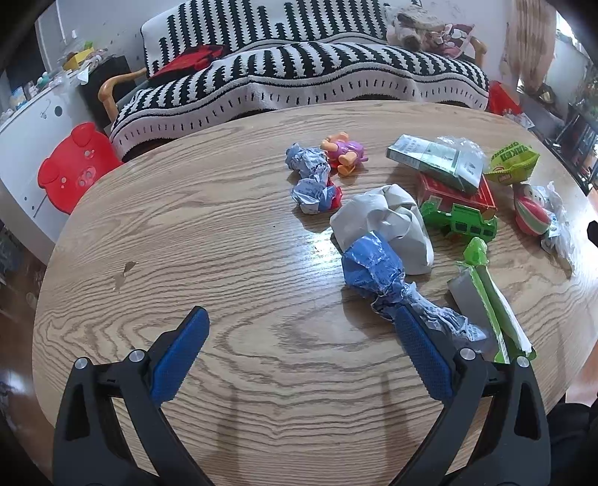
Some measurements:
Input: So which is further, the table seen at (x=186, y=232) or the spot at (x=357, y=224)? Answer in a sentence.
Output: Seen from the camera, of the table seen at (x=186, y=232) and the spot at (x=357, y=224) the further one is the table seen at (x=186, y=232).
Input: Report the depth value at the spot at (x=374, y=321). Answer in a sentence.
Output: From the viewpoint of this photo, the spot at (x=374, y=321) is 15.8 centimeters away.
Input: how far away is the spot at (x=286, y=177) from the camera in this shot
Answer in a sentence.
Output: The estimated depth of the spot at (x=286, y=177) from the camera is 25.7 centimeters.
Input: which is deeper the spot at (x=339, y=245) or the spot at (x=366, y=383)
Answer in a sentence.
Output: As for the spot at (x=339, y=245) and the spot at (x=366, y=383), the farther away is the spot at (x=339, y=245).
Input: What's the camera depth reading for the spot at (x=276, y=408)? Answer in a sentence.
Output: The spot at (x=276, y=408) has a depth from the camera of 12.9 centimeters.
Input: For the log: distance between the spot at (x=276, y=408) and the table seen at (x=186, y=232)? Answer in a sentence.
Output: The spot at (x=276, y=408) and the table seen at (x=186, y=232) sit about 19.3 centimeters from each other.
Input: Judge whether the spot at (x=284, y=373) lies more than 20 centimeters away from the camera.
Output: no
